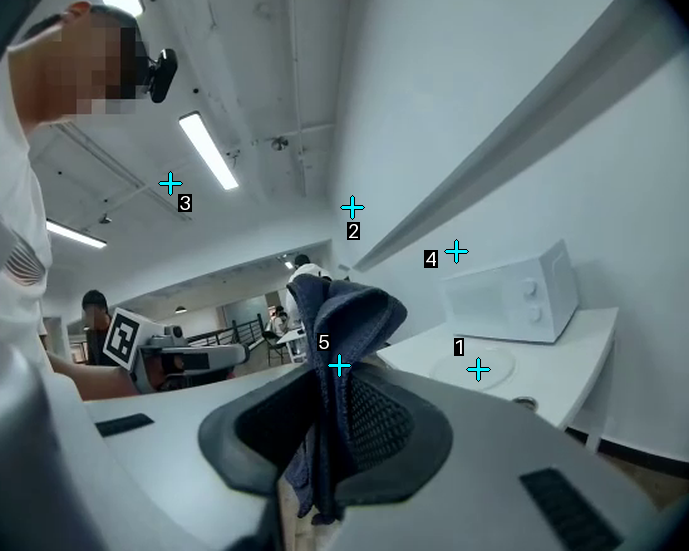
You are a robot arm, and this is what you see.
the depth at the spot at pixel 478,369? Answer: 46 centimeters
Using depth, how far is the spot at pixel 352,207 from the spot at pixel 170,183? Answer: 302 centimeters
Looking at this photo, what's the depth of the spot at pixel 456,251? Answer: 120 centimeters
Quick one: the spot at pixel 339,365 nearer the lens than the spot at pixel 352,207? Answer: Yes
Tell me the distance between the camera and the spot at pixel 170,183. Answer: 220 centimeters
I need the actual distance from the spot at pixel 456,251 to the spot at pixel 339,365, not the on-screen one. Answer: 136 centimeters
